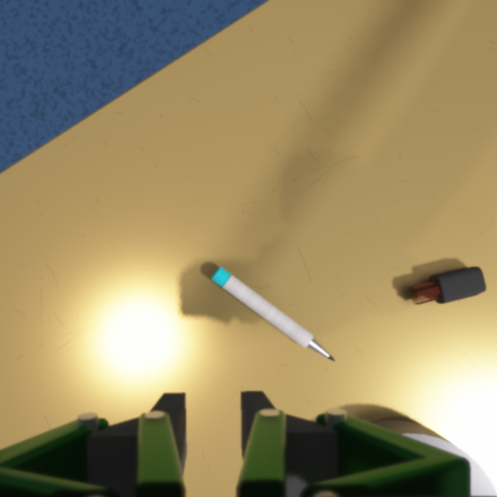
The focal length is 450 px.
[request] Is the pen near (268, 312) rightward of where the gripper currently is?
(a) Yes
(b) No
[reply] a
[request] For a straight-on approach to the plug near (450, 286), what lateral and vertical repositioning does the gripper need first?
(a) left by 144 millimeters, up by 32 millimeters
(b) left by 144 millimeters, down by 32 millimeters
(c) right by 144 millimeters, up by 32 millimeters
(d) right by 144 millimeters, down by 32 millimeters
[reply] c
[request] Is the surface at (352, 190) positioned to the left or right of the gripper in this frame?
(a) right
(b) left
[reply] a
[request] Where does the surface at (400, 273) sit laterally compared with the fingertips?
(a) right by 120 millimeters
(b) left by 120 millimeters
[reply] a
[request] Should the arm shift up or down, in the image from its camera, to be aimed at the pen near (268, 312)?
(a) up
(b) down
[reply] a
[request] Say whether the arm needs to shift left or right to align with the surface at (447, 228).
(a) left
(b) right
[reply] b
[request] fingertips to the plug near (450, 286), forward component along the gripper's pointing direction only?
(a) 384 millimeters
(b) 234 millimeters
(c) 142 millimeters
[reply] c
